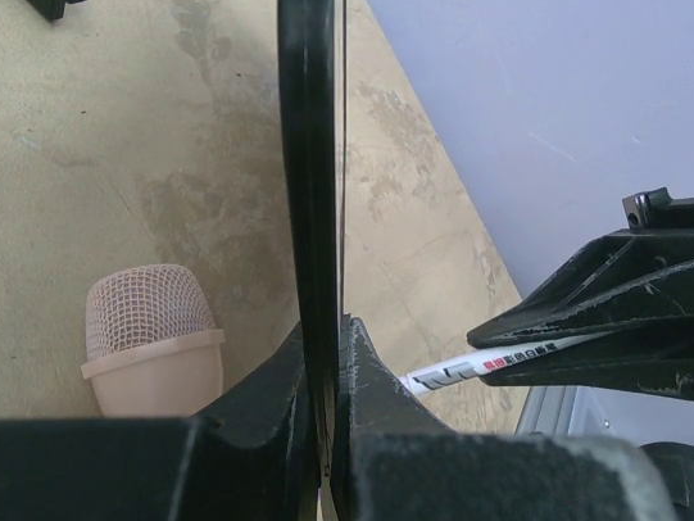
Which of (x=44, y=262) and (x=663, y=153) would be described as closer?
(x=44, y=262)

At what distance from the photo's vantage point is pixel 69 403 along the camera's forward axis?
0.185m

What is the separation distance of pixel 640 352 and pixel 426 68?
18.49 inches

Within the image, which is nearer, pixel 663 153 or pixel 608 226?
pixel 663 153

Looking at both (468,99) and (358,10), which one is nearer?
(358,10)

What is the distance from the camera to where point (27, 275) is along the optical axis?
0.189m

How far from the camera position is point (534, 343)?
20.3 cm

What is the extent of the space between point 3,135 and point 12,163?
13 millimetres

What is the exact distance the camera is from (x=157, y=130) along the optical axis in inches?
10.21

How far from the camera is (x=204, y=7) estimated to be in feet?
1.063

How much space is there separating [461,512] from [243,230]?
25.4 cm

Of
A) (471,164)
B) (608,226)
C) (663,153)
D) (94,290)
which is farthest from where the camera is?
(471,164)

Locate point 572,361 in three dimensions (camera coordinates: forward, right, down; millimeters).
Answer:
(192, 88, 39)

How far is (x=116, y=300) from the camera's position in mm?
175

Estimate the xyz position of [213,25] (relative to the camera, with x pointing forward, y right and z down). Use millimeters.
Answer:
(324, -87, -154)

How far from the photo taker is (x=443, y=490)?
3.9cm

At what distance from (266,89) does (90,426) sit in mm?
331

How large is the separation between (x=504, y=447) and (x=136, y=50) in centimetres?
29.0

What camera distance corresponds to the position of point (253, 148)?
310mm

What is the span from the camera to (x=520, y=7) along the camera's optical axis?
506 mm

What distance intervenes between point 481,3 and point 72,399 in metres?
0.529

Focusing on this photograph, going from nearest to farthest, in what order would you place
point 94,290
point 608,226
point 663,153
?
point 94,290 < point 663,153 < point 608,226

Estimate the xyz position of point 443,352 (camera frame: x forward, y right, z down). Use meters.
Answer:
(0.395, 0.076, 0.072)
